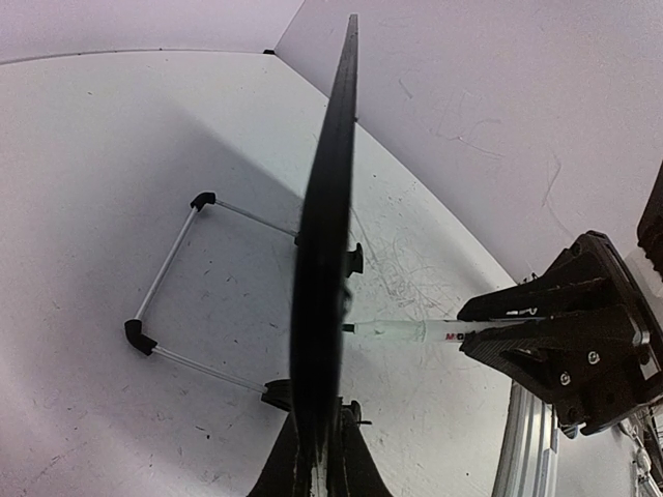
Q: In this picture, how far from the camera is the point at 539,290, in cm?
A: I'd say 13.4 cm.
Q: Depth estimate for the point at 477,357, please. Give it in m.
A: Looks like 0.136 m.
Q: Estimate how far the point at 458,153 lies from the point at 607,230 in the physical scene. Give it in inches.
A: It comes to 13.2 in.
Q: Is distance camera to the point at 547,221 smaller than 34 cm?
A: no
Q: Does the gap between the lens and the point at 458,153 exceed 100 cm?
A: no
